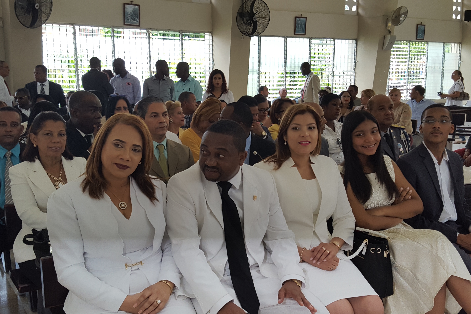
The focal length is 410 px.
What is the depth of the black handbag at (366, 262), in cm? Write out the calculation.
Edges: (355, 229), (392, 294)
True size ≈ 41.2 cm
Apparent size = sqrt((392 - 355)^2 + (294 - 229)^2) = 75 px
Distance = focal length * true size / apparent size = 410 * 41.2 / 75 = 225.2 cm
